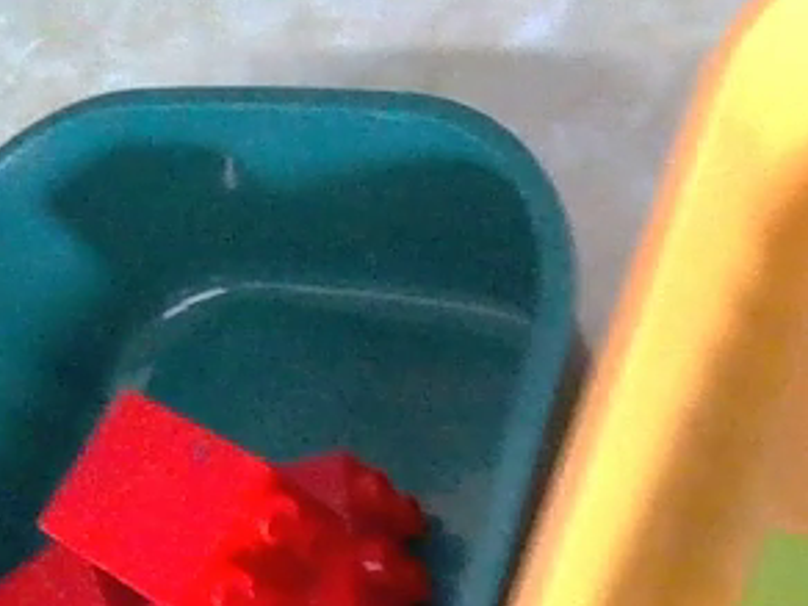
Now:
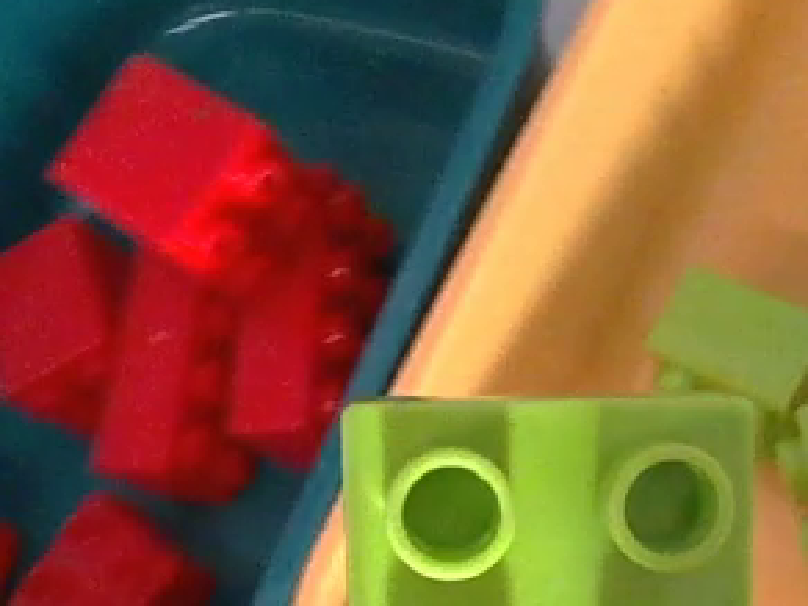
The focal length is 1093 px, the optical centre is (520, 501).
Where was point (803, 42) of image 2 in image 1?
out of view
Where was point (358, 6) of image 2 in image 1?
[357, 273]
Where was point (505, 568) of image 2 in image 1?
out of view
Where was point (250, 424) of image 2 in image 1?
out of view
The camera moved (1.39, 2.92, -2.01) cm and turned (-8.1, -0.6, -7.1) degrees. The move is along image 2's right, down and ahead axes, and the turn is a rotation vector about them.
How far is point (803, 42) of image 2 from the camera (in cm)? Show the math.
Match in image 1: out of view, so can't triangulate
Depth ≈ 24.7 cm
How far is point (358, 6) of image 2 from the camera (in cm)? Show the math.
Match in image 1: (357, 273)
Lens distortion: small
Without the rotation = (357, 273) rotated by (8.1, 0.6, 7.1) degrees = (402, 88)
Disparity in y = 88 - 6 = 82 px
Pixels from centre = 88 - 501 = -413 px
Depth = (focal length * move down - pixels from centre * move ahead) / disparity = (1093 * 2.92 - (-413) * (-2.01)) / 82 = (3191.56 - 830.13) / 82 = 2361.43 / 82 = 28.8 cm
